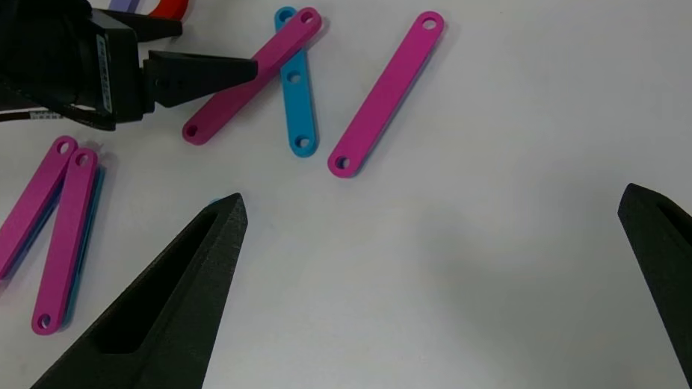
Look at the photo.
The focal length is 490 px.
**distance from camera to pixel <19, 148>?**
I'd estimate 39.5 cm.

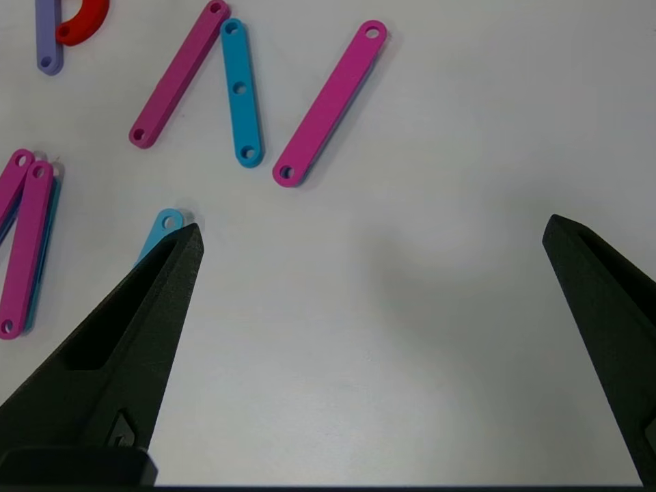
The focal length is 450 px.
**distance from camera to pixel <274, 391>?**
I'd estimate 27.2 cm.

